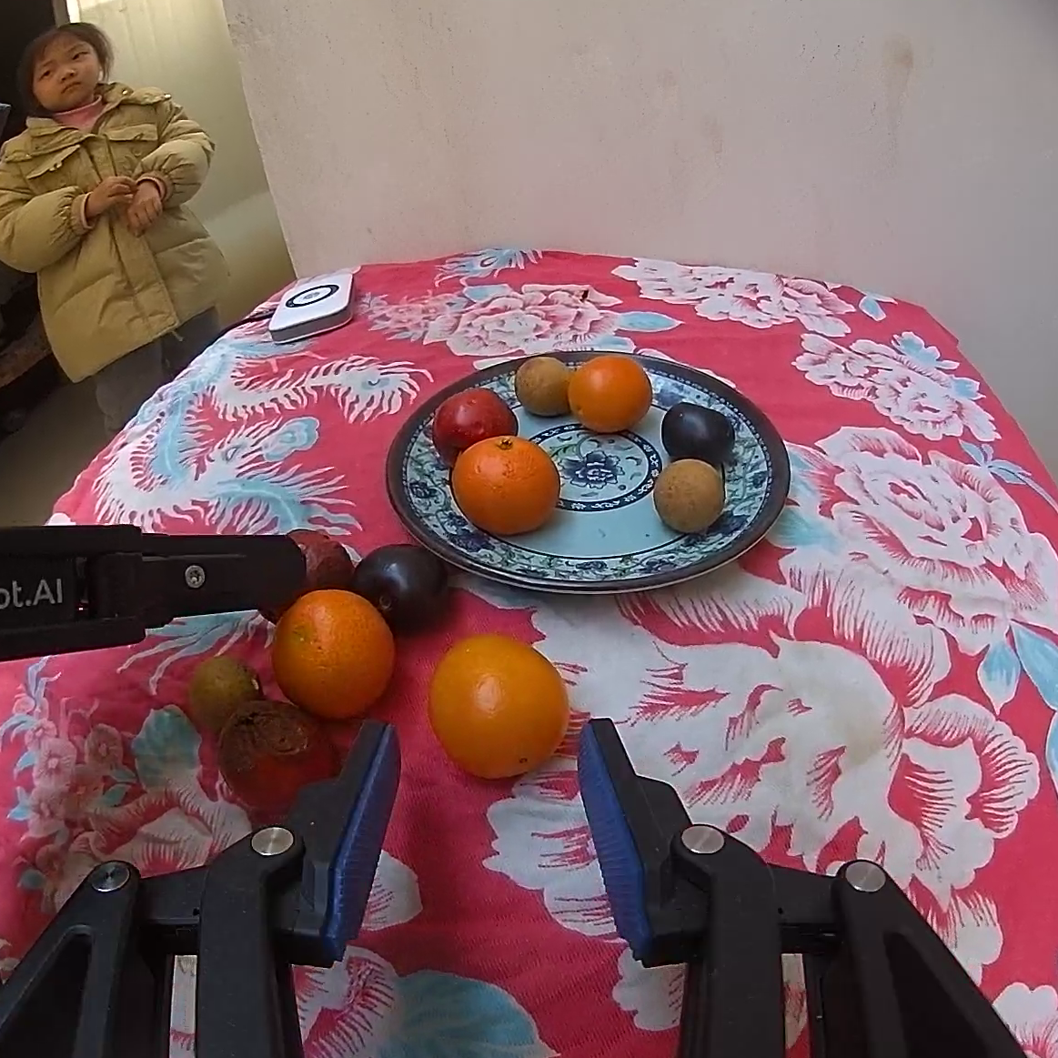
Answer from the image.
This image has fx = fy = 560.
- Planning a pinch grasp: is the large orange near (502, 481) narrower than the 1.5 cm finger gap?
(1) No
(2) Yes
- 1
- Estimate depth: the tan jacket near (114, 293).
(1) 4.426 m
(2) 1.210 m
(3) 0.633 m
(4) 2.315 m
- 3
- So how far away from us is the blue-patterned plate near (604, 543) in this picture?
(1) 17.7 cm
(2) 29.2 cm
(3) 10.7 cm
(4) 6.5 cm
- 1
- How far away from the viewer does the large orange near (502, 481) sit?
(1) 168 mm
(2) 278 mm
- 1
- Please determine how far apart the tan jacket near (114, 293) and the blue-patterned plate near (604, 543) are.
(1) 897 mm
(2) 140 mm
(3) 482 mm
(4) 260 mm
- 1
